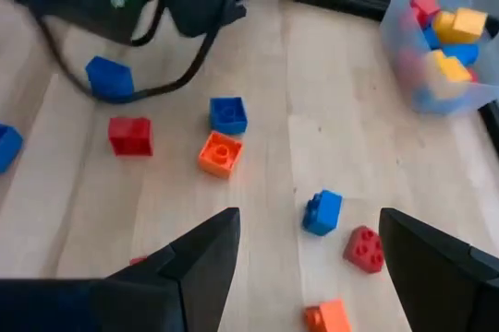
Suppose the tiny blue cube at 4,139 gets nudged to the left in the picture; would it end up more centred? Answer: no
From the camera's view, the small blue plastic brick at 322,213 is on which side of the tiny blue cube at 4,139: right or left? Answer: right
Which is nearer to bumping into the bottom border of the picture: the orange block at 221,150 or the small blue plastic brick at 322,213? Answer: the small blue plastic brick
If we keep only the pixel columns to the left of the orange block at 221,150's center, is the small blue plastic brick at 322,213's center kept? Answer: no
